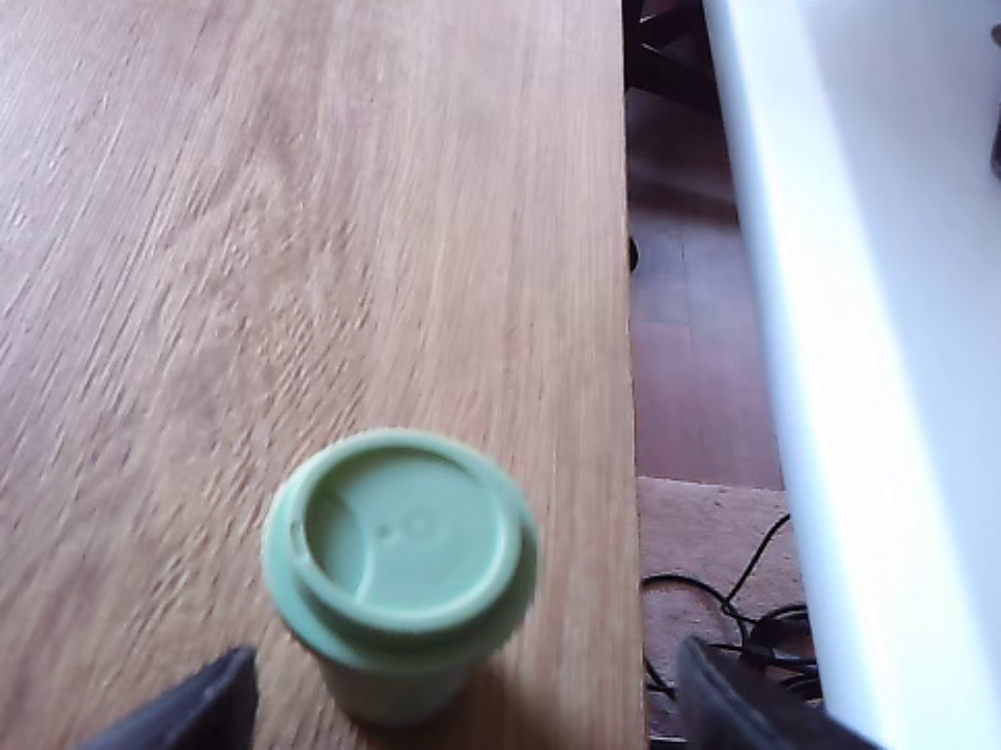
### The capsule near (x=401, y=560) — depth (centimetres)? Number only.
11.8

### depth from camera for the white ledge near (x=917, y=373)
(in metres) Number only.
0.193

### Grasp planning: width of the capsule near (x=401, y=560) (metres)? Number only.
0.034

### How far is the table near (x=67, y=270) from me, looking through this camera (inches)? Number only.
7.9

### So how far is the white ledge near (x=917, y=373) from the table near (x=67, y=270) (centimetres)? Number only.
17.7

